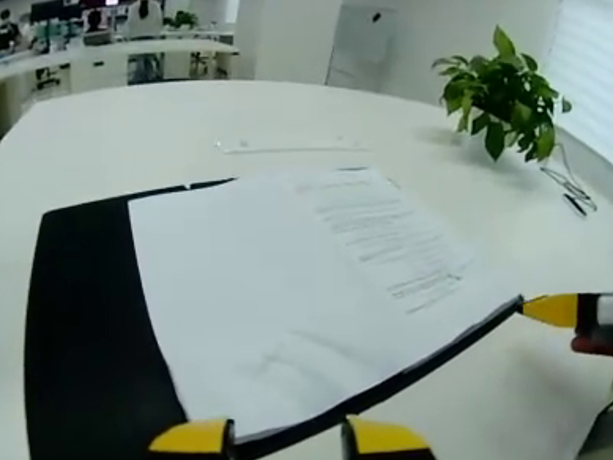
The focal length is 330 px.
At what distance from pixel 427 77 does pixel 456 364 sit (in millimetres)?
2958

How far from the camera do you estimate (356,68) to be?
3276 millimetres

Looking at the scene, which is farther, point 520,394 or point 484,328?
point 484,328

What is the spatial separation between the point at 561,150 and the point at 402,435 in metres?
2.570

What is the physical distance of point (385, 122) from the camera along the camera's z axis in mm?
874

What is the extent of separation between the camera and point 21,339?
178mm

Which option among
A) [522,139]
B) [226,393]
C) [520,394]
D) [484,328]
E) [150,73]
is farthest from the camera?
[150,73]

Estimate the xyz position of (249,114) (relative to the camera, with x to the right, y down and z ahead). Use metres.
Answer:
(-0.120, -0.256, 0.691)

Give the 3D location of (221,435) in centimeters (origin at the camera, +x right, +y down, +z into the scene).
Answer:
(-2.6, 6.2, 8.5)

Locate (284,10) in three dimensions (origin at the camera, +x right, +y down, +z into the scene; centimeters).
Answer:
(-15.5, -187.7, 236.9)

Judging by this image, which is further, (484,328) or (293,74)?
(293,74)

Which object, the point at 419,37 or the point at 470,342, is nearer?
the point at 470,342

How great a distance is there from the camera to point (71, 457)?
0.413 ft

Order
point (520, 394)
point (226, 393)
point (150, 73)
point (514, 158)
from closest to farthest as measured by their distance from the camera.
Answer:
point (226, 393)
point (520, 394)
point (514, 158)
point (150, 73)

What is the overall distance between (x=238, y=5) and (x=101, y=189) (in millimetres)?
3104

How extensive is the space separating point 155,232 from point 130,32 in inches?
174.53

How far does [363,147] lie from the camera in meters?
0.637

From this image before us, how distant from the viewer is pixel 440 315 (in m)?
0.273

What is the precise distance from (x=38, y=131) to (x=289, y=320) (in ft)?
2.188

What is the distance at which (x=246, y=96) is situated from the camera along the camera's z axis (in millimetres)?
827

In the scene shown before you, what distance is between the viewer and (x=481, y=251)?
1.331ft

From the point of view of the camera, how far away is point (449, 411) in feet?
0.678

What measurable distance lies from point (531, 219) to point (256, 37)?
2.665m
